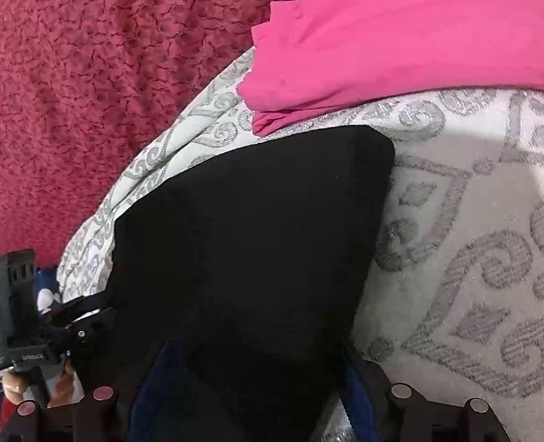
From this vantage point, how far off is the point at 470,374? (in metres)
0.082m
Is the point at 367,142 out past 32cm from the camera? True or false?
False
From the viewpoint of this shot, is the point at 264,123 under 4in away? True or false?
False
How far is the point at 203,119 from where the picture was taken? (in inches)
11.9in
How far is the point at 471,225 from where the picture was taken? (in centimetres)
10.7cm
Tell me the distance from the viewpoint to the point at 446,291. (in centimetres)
10.5cm
